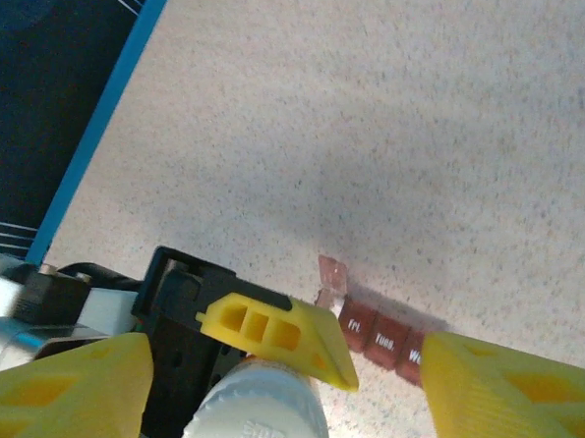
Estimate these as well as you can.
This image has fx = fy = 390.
Operator: how far is the white bottle off the gripper line vertically in the hand cam
Report lengths in centimeters.
Robot: Down: 2.0 cm
Operator: If I wanted my jaws lined up with the white bottle, how far would I slide sideways, in centimeters?
Robot: Left: 0.6 cm
